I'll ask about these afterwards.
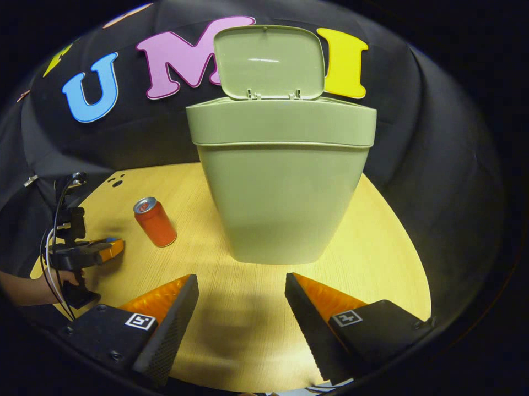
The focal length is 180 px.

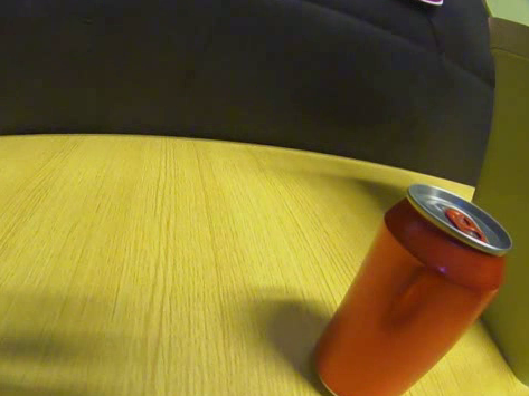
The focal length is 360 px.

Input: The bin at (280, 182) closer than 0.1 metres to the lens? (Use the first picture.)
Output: no
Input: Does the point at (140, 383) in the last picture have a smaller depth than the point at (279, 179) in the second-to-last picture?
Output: yes
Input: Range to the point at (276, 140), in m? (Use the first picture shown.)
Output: approximately 0.151 metres
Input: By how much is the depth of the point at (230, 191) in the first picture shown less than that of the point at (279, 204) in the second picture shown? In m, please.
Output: 0.162 metres
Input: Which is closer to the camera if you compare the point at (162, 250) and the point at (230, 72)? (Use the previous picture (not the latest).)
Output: the point at (230, 72)
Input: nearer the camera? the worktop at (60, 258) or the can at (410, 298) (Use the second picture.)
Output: the can
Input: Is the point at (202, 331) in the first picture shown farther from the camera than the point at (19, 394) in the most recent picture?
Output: yes
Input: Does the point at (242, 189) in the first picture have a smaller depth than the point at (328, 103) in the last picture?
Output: yes
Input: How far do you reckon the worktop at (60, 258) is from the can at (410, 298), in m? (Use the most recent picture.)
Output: approximately 0.212 metres
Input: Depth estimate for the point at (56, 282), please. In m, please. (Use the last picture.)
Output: approximately 0.185 metres
